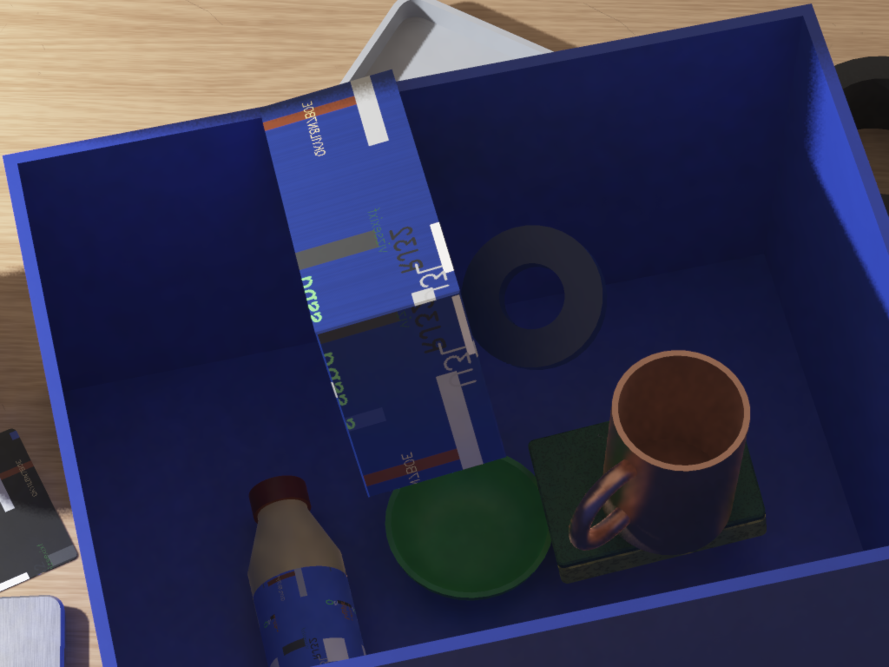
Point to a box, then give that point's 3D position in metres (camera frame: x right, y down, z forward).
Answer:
(380, 284), at (-0.028, -0.022, 1.453)

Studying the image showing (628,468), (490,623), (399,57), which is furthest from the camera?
(399,57)

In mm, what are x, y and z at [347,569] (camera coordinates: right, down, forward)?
(-50, 121, 1684)

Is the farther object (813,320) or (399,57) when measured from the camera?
(399,57)

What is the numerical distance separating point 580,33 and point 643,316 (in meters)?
0.193

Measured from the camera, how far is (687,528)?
1.587 m

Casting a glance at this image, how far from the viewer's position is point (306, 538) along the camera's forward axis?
1.640 meters

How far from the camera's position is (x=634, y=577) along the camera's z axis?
1.682m

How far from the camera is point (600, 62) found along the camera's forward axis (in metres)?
1.592

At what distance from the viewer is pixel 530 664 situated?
57.19 inches

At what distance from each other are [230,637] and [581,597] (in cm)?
18.0

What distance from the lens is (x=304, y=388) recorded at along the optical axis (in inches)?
68.45

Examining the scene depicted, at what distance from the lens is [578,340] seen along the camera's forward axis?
5.153ft

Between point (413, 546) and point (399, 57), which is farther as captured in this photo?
point (399, 57)

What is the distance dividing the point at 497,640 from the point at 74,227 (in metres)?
0.332

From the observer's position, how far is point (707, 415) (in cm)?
160.6

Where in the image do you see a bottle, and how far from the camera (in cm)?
(299,581), 162.6 cm

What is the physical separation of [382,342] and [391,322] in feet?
0.038

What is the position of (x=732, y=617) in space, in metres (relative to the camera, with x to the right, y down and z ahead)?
(0.128, 0.127, 1.460)
